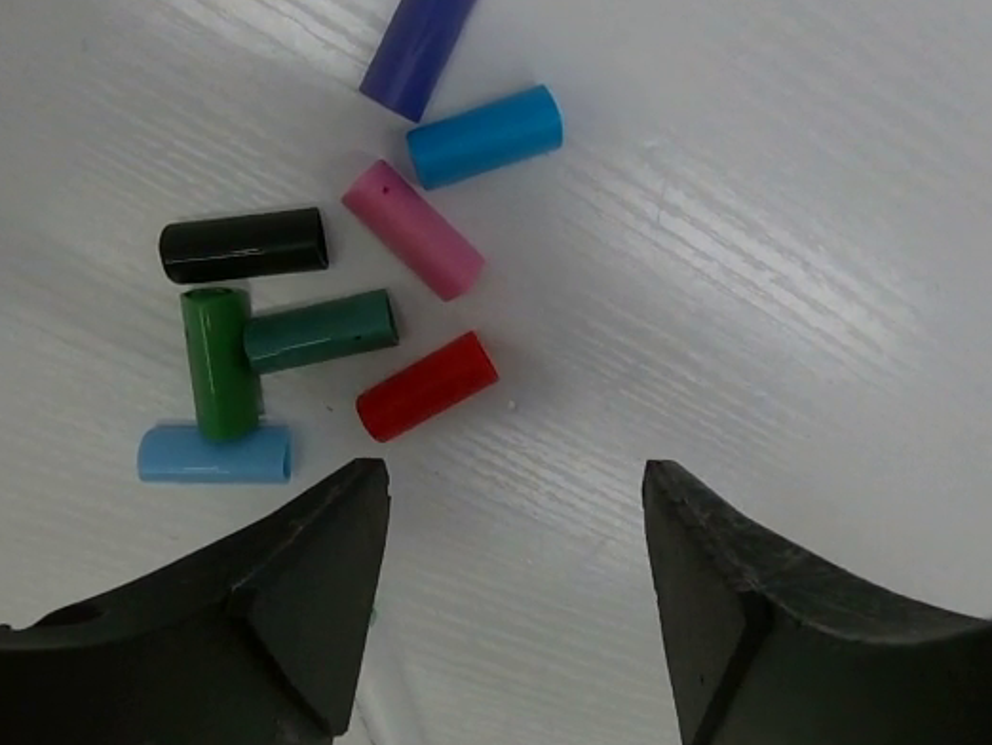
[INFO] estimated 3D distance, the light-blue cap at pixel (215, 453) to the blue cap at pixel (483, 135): 87 millimeters
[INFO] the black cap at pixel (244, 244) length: 32 millimeters
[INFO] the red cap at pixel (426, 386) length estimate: 31 millimeters
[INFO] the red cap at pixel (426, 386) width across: 12 millimeters
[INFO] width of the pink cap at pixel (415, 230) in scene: 12 millimeters
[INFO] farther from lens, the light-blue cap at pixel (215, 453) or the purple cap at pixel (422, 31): the light-blue cap
